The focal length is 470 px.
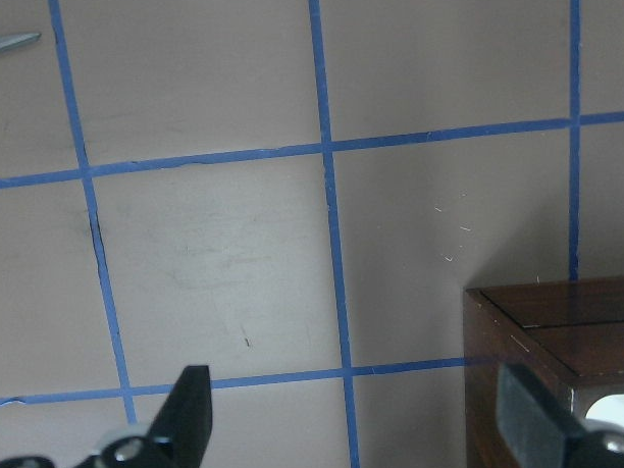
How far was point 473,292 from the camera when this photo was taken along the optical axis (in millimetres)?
474

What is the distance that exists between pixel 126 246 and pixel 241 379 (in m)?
0.181

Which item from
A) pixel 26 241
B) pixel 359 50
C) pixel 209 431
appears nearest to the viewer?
pixel 209 431

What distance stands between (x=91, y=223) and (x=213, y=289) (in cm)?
13.9

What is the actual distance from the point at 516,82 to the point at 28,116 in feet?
1.560

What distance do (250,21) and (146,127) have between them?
143mm

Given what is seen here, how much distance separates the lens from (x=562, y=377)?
314 mm

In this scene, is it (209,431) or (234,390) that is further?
(234,390)

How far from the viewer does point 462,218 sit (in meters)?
0.469

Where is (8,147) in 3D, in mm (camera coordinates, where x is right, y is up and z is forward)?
(-300, 86, 468)

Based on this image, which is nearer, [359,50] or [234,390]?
[359,50]

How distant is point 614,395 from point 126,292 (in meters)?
0.430

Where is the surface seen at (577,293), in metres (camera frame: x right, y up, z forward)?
(0.257, -0.057, 0.453)

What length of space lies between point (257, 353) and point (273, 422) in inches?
3.10

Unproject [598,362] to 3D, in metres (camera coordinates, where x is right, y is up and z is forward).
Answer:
(0.203, -0.091, 0.331)

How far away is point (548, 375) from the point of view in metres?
0.327

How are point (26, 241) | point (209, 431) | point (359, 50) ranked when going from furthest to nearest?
point (26, 241), point (359, 50), point (209, 431)

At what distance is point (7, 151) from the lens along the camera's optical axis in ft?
1.538

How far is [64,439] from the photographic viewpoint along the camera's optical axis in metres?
0.508

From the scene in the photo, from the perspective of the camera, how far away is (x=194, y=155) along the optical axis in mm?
466

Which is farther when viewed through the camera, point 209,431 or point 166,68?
point 166,68

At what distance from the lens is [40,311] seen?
490mm

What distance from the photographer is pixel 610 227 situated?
1.536 feet
